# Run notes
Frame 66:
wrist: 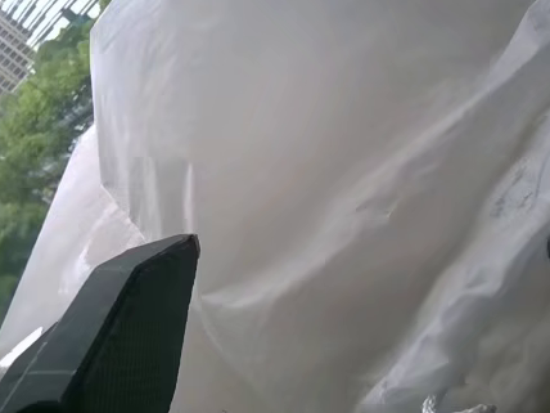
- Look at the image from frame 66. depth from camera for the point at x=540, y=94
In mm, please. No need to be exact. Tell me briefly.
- It's about 112 mm away.
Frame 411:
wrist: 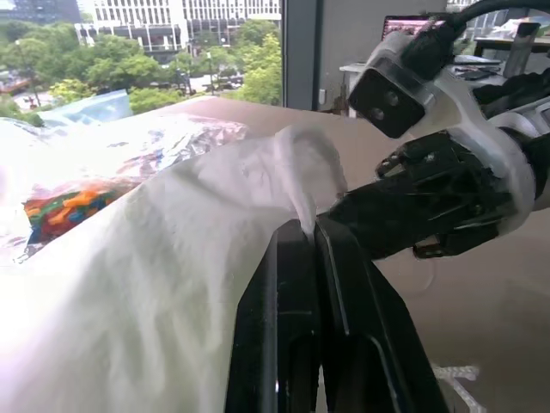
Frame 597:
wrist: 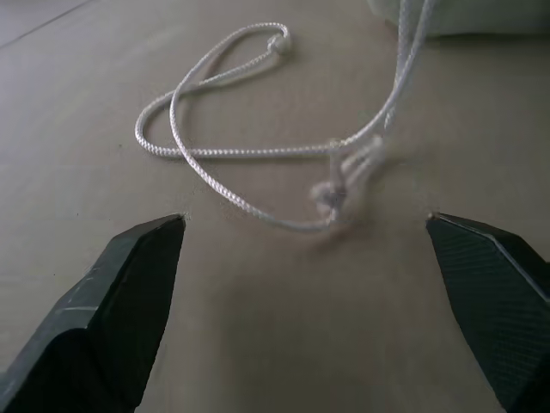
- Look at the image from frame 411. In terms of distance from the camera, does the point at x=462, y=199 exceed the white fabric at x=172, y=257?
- Yep
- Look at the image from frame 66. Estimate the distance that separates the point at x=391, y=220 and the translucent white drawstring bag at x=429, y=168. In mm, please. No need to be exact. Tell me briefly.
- approx 16 mm
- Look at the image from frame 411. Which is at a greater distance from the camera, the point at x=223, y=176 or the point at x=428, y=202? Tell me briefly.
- The point at x=428, y=202 is further.
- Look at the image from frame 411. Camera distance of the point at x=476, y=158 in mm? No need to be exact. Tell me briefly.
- Roughly 159 mm from the viewpoint.
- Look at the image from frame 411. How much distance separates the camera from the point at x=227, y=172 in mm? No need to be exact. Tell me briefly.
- The depth is 130 mm.
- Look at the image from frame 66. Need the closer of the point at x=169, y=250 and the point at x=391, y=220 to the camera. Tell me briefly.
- The point at x=169, y=250, it seems.
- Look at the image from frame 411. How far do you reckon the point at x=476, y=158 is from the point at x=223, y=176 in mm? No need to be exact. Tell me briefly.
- The distance is about 118 mm.
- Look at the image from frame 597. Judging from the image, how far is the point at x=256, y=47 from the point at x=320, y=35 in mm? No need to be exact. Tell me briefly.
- About 35 mm.
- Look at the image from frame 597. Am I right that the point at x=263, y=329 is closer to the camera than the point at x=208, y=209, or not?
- Yep
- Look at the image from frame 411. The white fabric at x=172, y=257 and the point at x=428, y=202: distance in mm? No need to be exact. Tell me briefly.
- Around 117 mm, point to point.
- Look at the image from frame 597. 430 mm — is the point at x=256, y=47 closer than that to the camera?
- Yep
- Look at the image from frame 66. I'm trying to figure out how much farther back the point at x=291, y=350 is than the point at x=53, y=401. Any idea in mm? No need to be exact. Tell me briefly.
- Just about 59 mm.
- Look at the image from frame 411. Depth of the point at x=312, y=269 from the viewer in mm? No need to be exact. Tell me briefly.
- I'd estimate 70 mm.
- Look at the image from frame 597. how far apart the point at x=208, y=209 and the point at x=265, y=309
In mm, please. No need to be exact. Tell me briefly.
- Roughly 46 mm.
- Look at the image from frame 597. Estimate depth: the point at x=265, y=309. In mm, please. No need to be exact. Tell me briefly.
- Somewhere near 99 mm.
